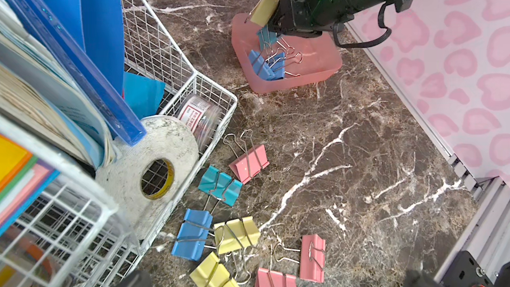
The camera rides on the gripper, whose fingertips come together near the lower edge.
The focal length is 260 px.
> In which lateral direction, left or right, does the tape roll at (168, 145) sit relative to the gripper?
For the tape roll at (168, 145), it's left.
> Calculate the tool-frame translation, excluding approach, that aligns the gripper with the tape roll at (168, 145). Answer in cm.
The gripper should go 11.5 cm left and 5.0 cm down.
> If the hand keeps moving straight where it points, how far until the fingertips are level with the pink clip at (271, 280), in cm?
Approximately 14.6 cm.
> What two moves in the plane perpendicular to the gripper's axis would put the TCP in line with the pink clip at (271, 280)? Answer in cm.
The in-plane displacement from the gripper axis to the pink clip at (271, 280) amounts to 0.7 cm left and 20.0 cm down.
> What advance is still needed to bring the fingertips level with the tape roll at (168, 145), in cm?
I'd say 18.4 cm.
